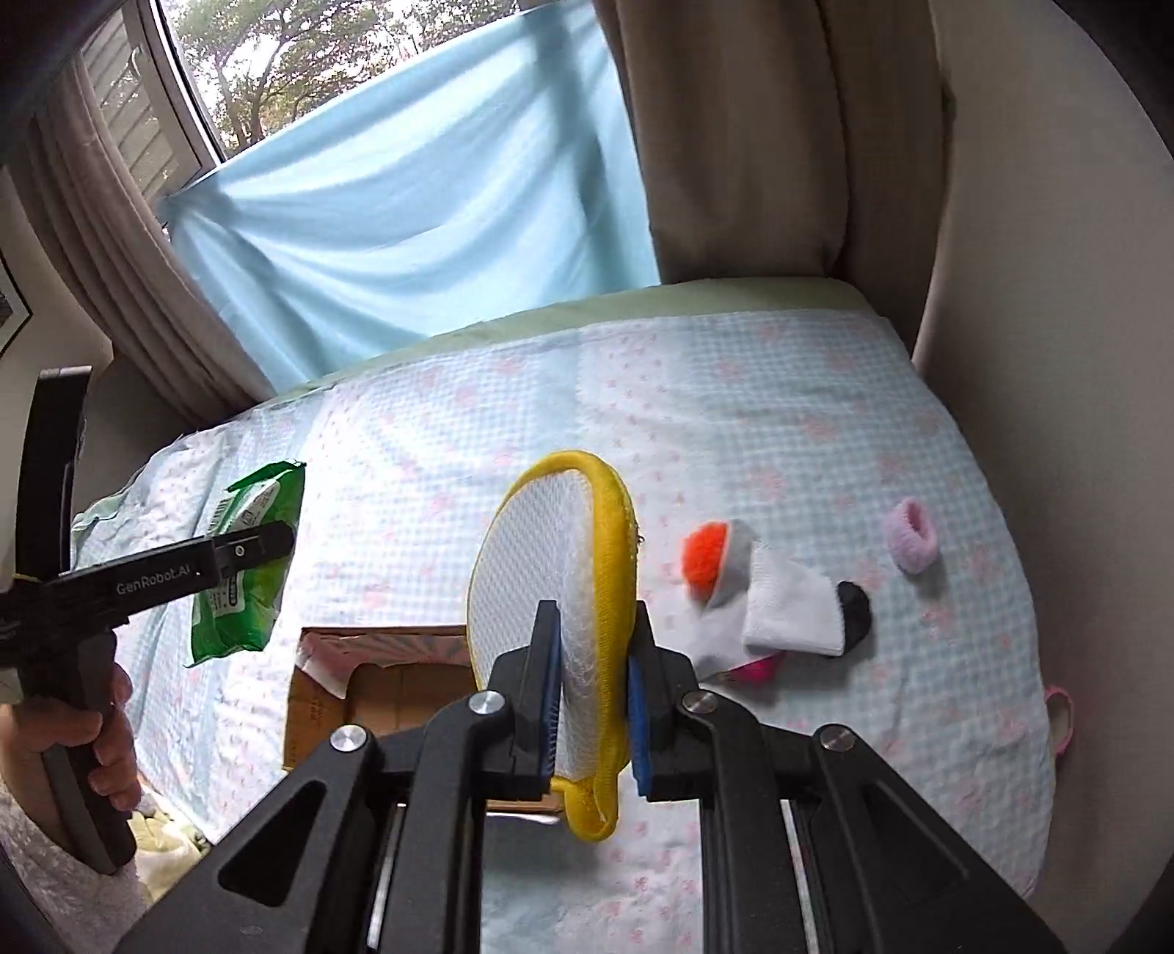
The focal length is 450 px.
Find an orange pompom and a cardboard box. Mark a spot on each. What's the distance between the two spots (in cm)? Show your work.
Orange pompom: pixel (703, 548), depth ≈ 43.3 cm
Cardboard box: pixel (397, 677), depth ≈ 47.7 cm
Difference in the image plane ≈ 37.9 cm
Depth difference = 47.7 - 43.3 = 4.4 cm
Straight-line distance = √(difference in the image plane² + depth difference²) = √(37.9² + 4.4²) = 38.2 cm
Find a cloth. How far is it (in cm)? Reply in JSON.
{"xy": [470, 187], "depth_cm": 79.7}
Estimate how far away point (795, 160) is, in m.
0.52
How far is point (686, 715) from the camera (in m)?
0.07
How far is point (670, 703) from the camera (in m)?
0.08
